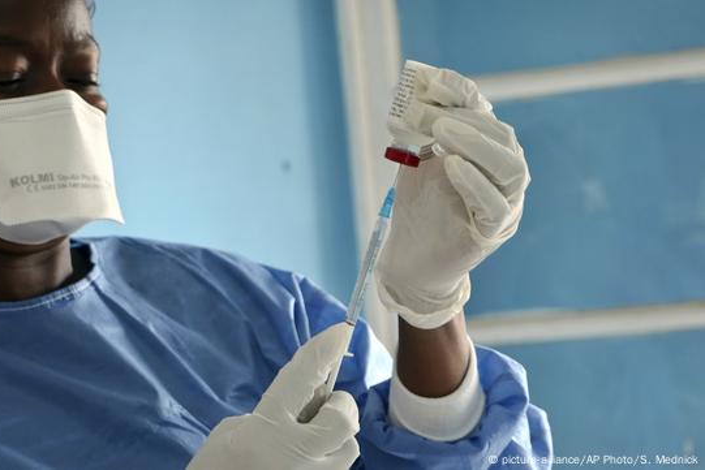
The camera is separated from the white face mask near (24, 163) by 1.20 meters.
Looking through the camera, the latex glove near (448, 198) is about 1.15 meters away.
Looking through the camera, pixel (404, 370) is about 1.20 meters away.
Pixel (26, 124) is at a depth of 1.21 meters.
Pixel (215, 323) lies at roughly 1.30 meters from the camera.
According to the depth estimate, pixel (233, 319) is 1.30 meters from the camera.
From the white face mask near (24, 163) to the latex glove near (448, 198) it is 0.29 meters.
